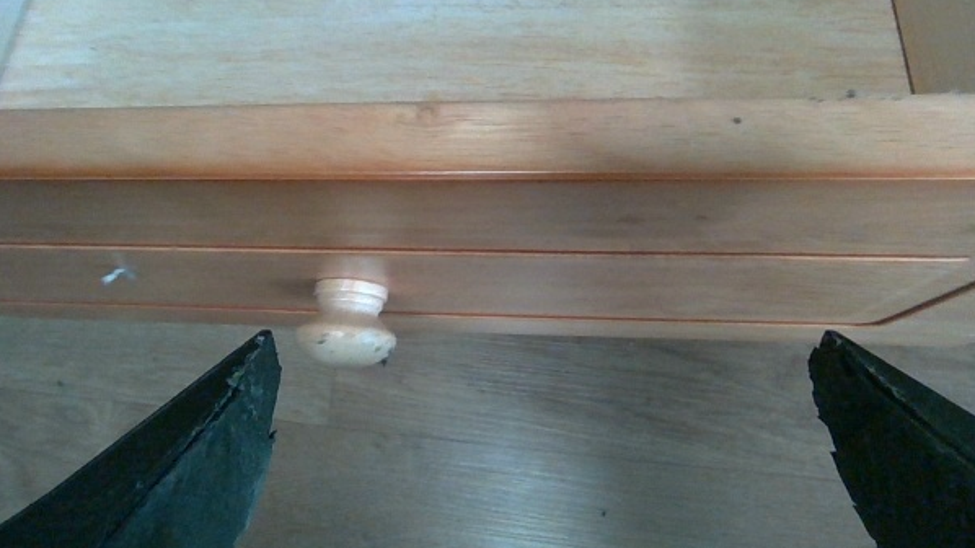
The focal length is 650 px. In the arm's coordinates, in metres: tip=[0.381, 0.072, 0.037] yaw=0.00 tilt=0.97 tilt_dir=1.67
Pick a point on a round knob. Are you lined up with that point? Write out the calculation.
Round knob: at (346, 336)
Going straight down, the gripper lands at: (570, 469)
Offset right in the image ≈ -0.049 m
Offset up in the image ≈ 0.015 m
Image right, in the arm's axes = (cos(yaw), sin(yaw)) = (cos(0.00), sin(0.00)) = (1.000, 0.000)
Image up, in the arm's axes = (-sin(yaw), cos(yaw)) = (0.000, 1.000)
Move = offset right × image right + offset up × image up = -0.049 × (1.000, 0.000) + 0.015 × (0.000, 1.000) = (-0.049, 0.015) m
Target = tip + move = (0.381, 0.072) + (-0.049, 0.015) = (0.332, 0.087) m
Length of the move = √((-0.049)² + 0.015²) = 0.051 m
Lined up (within 0.02 m)? 0.051 ≥ 0.02, so no
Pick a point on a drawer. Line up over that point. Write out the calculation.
Drawer: at (698, 287)
Going straight down, the gripper lands at: (570, 469)
Offset right in the image ≈ 0.036 m
Offset up in the image ≈ 0.025 m
Image right, in the arm's axes = (cos(yaw), sin(yaw)) = (cos(0.00), sin(0.00)) = (1.000, 0.000)
Image up, in the arm's axes = (-sin(yaw), cos(yaw)) = (0.000, 1.000)
Move = offset right × image right + offset up × image up = 0.036 × (1.000, 0.000) + 0.025 × (0.000, 1.000) = (0.036, 0.025) m
Target = tip + move = (0.381, 0.072) + (0.036, 0.025) = (0.417, 0.097) m
Length of the move = √(0.036² + 0.025²) = 0.044 m
Already lined up (within 0.02 m)? 0.044 ≥ 0.02, so no
